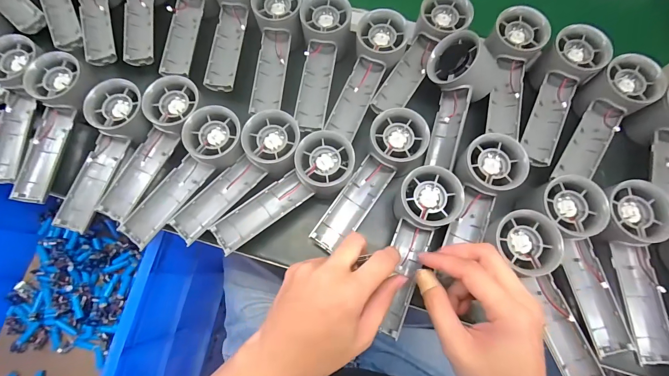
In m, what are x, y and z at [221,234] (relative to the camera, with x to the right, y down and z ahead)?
(-0.114, 0.047, 0.310)

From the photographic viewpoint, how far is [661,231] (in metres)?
0.275

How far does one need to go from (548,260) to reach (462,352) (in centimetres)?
12.0

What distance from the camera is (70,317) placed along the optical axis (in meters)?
0.670

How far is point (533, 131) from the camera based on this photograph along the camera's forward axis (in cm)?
34.0

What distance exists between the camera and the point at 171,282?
0.515 meters

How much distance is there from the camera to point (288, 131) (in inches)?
12.44

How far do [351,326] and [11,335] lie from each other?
864mm

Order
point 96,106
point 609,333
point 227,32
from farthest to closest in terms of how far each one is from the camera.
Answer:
point 227,32
point 96,106
point 609,333

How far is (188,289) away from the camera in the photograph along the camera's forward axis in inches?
21.88

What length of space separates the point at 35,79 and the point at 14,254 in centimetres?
56.6

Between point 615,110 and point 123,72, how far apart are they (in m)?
0.561

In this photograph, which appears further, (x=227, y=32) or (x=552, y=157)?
(x=227, y=32)

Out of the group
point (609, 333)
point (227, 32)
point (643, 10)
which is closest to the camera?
point (609, 333)

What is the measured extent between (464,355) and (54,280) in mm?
865

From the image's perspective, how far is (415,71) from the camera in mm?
353

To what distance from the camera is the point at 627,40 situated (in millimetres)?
507

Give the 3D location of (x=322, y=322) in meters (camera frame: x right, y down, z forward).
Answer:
(-0.008, 0.093, 0.213)

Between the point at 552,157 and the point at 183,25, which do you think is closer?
the point at 552,157

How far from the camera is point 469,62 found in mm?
311

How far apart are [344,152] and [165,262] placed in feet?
1.191

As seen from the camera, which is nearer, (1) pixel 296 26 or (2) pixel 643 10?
(1) pixel 296 26

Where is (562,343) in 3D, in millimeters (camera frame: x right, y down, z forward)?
(207, 142, 280)
